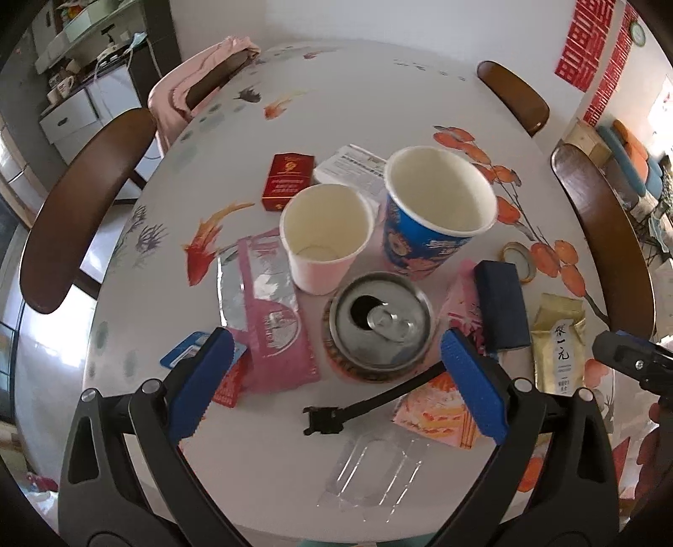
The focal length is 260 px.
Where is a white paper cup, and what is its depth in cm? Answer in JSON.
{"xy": [335, 219], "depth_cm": 21.6}
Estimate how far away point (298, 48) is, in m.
0.668
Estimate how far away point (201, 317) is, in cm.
23.5
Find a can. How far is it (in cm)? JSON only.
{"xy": [377, 325], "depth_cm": 12.7}
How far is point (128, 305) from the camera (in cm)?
23.4
